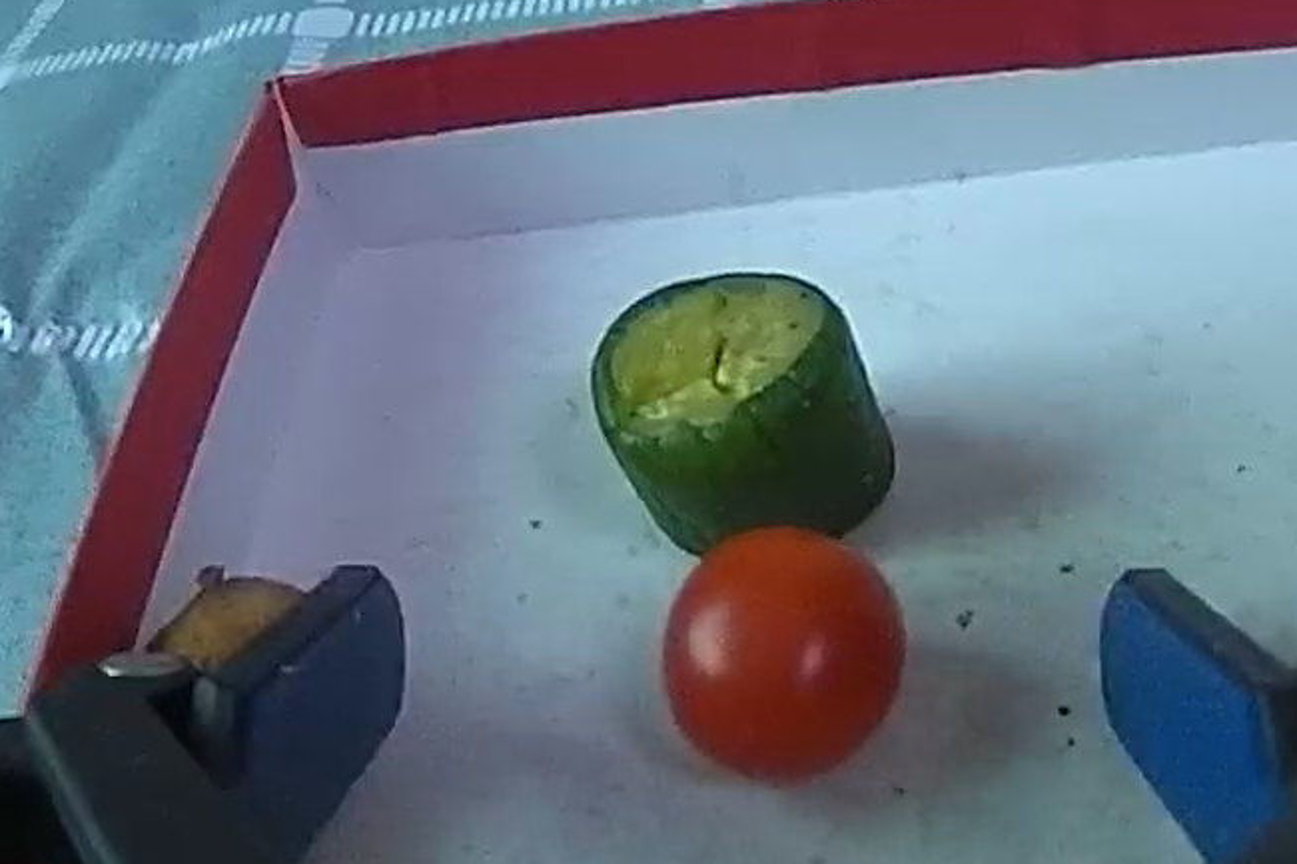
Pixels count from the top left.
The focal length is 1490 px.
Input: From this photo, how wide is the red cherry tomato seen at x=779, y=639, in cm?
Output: About 2.5 centimetres, judging by the image.
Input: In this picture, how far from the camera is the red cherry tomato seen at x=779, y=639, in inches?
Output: I'd estimate 5.9 inches.
